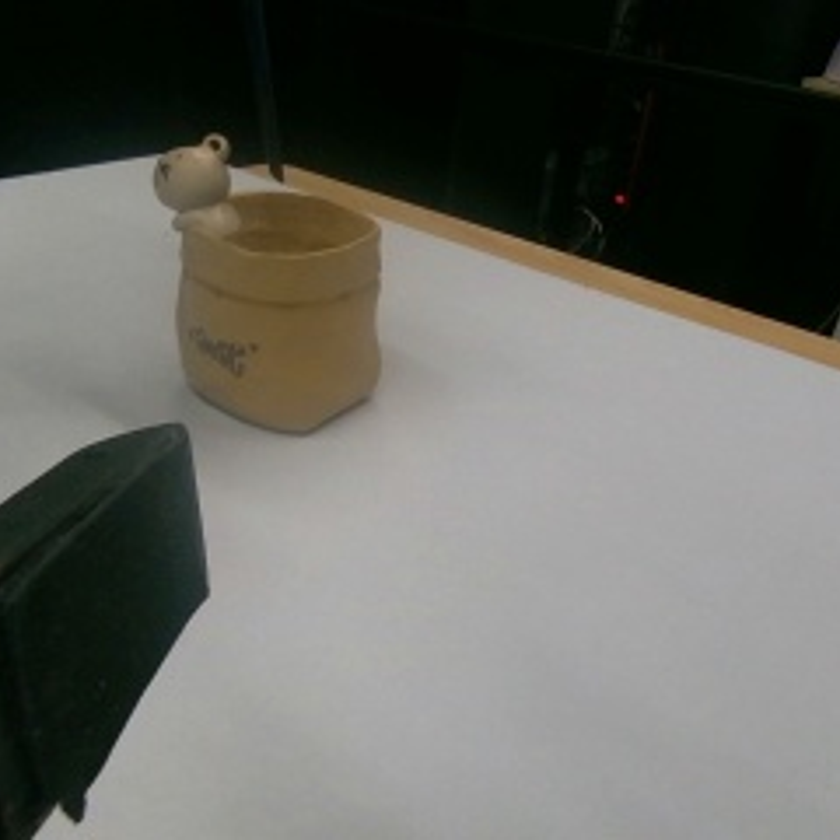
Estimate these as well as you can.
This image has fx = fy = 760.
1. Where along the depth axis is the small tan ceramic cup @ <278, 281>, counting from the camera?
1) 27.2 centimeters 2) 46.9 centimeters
1
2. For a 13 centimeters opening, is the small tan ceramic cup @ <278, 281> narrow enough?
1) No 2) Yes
2
